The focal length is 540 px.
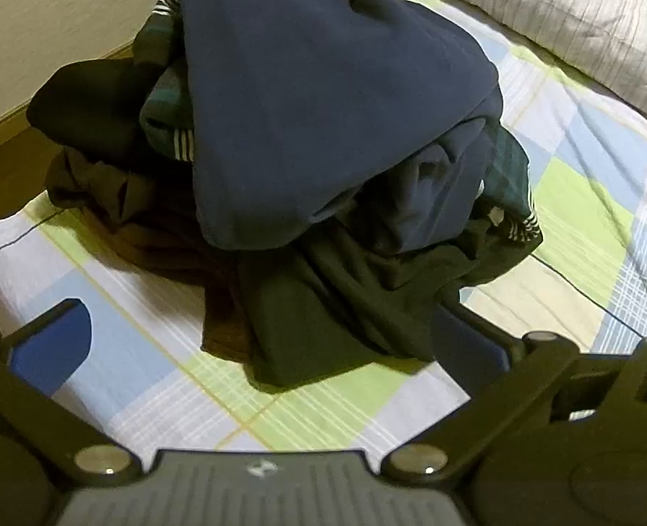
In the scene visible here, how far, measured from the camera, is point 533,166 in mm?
654

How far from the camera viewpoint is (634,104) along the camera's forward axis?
728mm

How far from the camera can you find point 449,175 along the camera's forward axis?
45.1 cm

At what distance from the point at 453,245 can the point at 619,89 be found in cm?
45.9

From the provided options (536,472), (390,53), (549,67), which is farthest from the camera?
(549,67)

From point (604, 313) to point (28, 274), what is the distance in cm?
60.5

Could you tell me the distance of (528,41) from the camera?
79.9 cm

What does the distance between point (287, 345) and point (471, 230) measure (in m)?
0.22

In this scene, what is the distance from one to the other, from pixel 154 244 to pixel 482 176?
316 mm

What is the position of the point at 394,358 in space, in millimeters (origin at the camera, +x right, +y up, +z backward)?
(66, -89, -485)

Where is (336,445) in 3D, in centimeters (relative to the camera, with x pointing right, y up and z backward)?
(1.4, -15.5, -43.7)

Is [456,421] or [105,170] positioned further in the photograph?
[105,170]

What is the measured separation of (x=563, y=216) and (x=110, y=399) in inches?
21.18

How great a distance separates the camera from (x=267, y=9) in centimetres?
39.8

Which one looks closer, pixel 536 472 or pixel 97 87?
pixel 536 472

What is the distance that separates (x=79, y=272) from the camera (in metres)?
0.48

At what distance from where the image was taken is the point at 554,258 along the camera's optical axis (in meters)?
0.58

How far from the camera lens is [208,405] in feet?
1.43

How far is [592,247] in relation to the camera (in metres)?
0.59

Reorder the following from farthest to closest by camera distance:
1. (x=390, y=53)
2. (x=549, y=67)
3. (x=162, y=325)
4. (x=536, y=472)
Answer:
(x=549, y=67) → (x=162, y=325) → (x=390, y=53) → (x=536, y=472)

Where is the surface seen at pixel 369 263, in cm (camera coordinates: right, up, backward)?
(4.0, -0.1, -47.3)

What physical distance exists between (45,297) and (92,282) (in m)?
0.05
